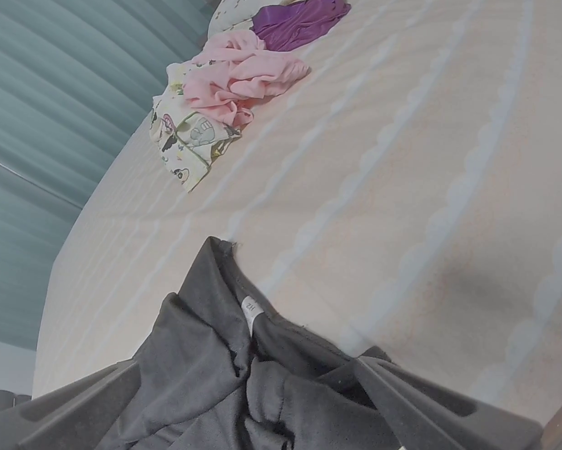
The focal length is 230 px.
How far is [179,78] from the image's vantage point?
357 mm

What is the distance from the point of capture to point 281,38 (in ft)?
1.27

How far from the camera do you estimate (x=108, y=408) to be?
5.1cm

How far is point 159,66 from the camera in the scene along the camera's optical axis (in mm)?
1224

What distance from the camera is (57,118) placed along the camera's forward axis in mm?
956

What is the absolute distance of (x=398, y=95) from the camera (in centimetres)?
20.9

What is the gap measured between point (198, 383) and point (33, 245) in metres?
1.92

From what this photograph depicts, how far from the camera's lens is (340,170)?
0.671ft

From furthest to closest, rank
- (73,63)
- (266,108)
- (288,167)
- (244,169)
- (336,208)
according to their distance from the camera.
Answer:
1. (73,63)
2. (266,108)
3. (244,169)
4. (288,167)
5. (336,208)

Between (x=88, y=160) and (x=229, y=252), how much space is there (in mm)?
1573

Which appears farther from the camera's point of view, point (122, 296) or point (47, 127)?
point (47, 127)

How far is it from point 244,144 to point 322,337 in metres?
0.26

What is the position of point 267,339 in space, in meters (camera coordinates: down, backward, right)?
(0.078, -0.151, -0.007)

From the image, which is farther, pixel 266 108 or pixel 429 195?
pixel 266 108

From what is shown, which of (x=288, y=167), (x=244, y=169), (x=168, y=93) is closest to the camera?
(x=288, y=167)

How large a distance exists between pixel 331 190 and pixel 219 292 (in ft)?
0.41

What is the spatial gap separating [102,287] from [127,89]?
54.70 inches

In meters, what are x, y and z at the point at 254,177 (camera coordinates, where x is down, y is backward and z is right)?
(-0.054, -0.264, -0.029)

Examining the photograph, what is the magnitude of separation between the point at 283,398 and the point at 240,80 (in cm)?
37.7

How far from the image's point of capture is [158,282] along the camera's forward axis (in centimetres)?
26.9

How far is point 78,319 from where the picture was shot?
381 mm

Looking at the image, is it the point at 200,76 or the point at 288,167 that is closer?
the point at 288,167

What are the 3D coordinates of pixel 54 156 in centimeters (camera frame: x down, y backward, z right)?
(-46.8, -102.1, -135.9)
